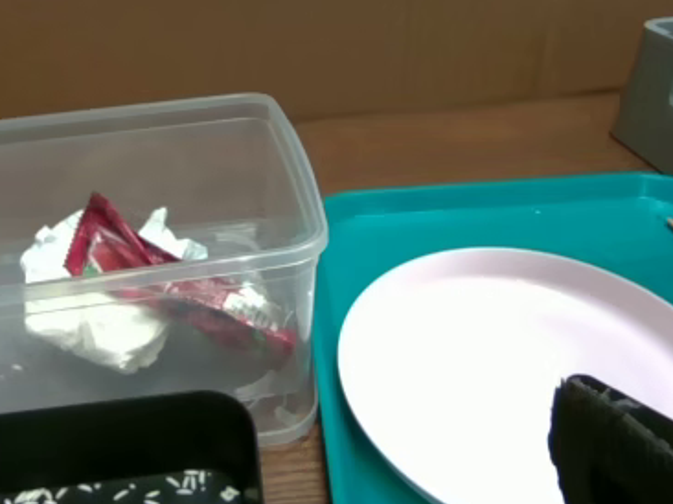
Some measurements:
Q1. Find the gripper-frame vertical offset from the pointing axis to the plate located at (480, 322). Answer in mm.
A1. down: 144

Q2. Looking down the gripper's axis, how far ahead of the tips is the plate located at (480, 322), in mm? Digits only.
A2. 197

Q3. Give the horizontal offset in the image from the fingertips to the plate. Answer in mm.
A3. right: 120

